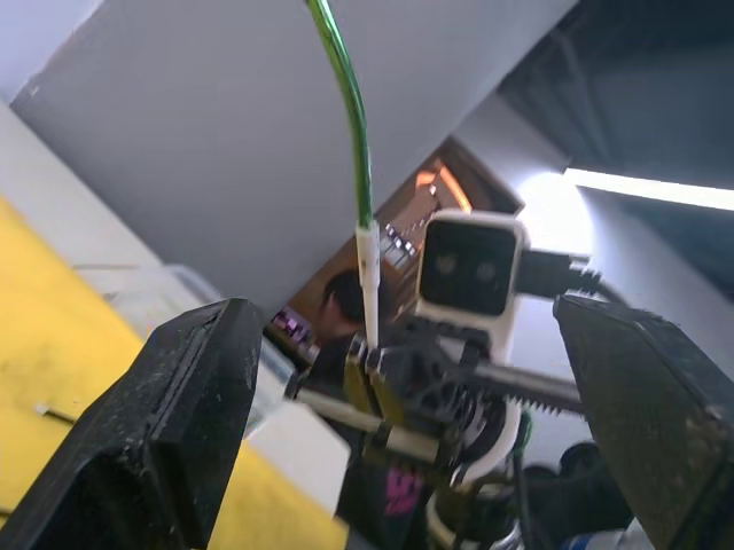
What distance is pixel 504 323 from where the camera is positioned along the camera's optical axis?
0.189 meters

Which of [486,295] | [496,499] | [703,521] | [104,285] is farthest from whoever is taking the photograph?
[104,285]

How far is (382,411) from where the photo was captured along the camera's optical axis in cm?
14.9

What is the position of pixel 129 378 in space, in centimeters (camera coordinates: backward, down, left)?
(-6.5, 1.6, 3.5)

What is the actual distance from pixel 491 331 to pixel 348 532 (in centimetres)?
35.8

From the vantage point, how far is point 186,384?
0.208 ft

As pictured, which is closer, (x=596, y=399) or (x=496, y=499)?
(x=596, y=399)

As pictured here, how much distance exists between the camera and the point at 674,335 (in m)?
0.073

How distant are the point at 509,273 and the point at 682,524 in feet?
0.421

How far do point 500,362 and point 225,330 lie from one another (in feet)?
0.455

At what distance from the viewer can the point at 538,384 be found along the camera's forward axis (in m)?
0.158

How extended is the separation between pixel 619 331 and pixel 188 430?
2.84 inches

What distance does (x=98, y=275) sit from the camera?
47.9cm

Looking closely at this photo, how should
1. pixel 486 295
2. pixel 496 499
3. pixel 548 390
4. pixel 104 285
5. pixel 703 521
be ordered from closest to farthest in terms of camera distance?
pixel 703 521 → pixel 548 390 → pixel 486 295 → pixel 496 499 → pixel 104 285

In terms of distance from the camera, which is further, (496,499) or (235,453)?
(496,499)

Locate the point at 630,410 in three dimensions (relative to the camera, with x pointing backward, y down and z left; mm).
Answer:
(-76, 24, -44)

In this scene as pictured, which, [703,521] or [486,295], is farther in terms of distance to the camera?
[486,295]

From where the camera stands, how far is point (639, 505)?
0.073m

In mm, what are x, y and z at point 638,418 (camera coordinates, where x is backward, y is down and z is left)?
(-74, 24, -44)

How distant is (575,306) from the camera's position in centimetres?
9.8

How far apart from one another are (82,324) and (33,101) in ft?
2.028

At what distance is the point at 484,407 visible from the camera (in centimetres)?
17.2
